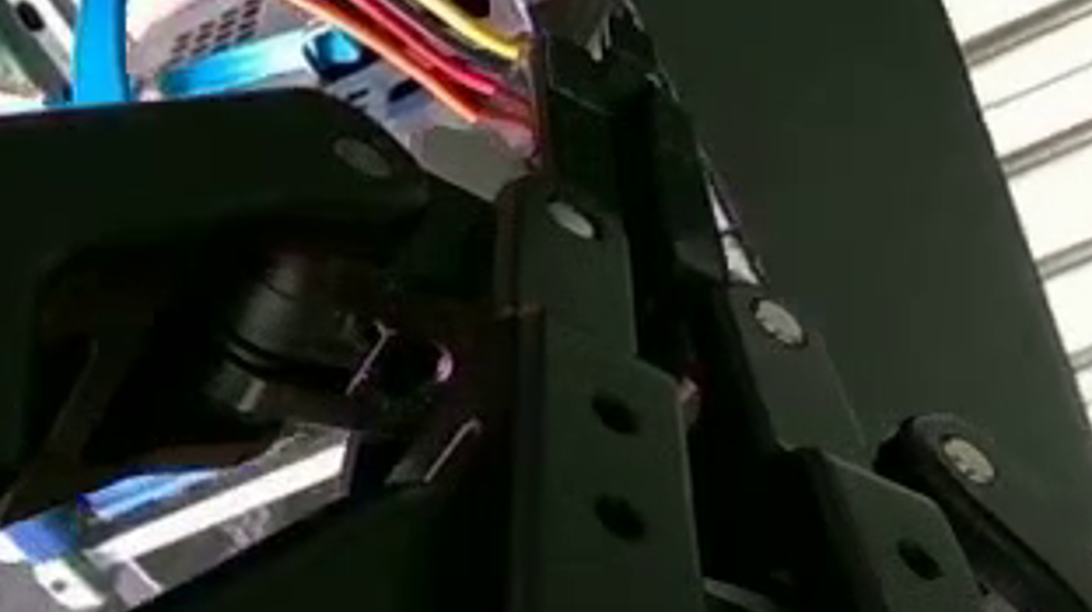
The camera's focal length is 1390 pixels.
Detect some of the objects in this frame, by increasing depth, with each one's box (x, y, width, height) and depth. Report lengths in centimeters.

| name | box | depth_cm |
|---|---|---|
| blue cable | [0, 469, 228, 94] | 23.8 |
| blue cable | [158, 28, 160, 70] | 27.4 |

